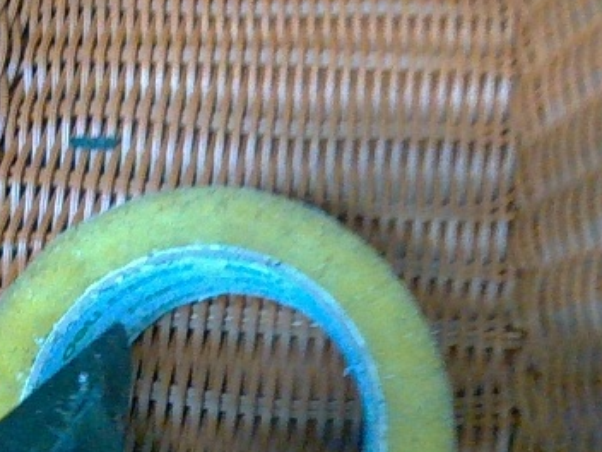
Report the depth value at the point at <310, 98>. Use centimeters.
22.1cm
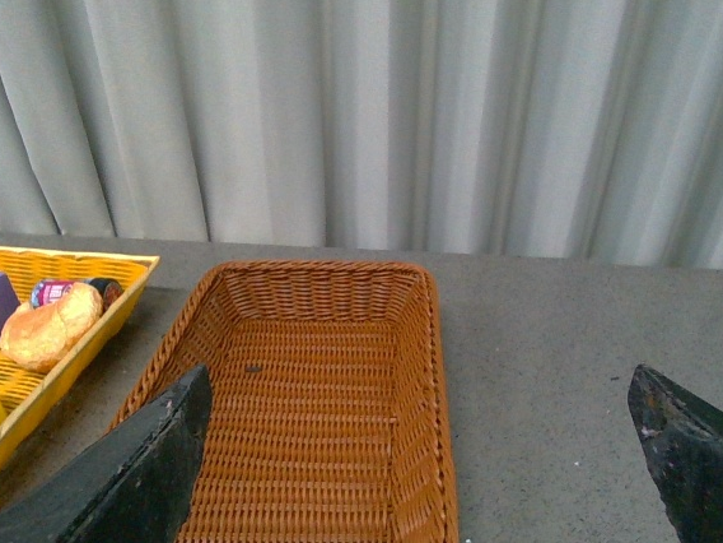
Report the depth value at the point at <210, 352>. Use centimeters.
49.3cm
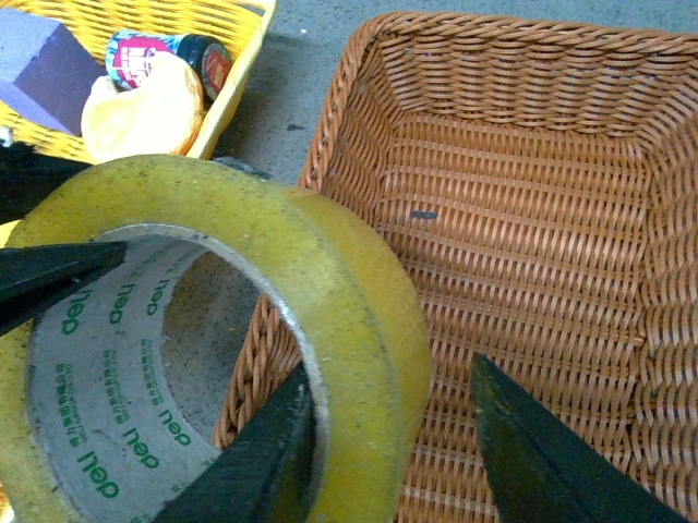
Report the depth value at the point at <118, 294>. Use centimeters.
12.6cm
